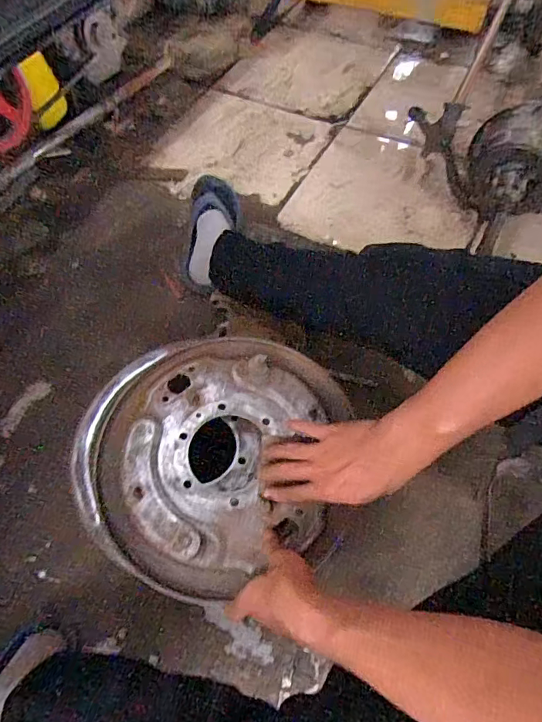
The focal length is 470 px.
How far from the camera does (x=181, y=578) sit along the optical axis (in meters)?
0.483

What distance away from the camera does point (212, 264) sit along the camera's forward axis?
2.812 feet

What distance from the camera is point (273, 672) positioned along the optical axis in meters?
0.601

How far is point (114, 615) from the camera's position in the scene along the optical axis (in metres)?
0.634

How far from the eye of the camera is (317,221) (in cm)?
102.3

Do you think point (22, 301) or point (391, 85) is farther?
point (391, 85)

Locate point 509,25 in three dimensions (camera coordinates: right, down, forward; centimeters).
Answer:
(59.8, -84.3, 117.2)

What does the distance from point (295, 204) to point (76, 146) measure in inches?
19.84

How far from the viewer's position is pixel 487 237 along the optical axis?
0.985m

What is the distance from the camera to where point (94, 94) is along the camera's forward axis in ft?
3.518

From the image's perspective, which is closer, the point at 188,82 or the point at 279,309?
the point at 279,309

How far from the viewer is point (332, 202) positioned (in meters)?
1.055

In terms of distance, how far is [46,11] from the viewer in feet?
3.054

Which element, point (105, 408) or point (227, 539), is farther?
point (105, 408)

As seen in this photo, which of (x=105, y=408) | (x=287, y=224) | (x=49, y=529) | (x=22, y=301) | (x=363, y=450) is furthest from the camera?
(x=287, y=224)

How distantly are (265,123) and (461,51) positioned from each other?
67.8cm

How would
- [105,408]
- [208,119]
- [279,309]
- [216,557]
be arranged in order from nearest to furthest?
[216,557]
[105,408]
[279,309]
[208,119]

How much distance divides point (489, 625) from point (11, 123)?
3.542 ft

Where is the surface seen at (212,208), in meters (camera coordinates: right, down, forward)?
(-0.110, -0.288, 0.883)

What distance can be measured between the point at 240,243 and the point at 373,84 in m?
0.778

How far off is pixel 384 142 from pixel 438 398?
997 millimetres

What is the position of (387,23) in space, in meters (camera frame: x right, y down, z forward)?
(0.344, -0.995, 1.374)

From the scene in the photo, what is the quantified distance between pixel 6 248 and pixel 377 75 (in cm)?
109.4
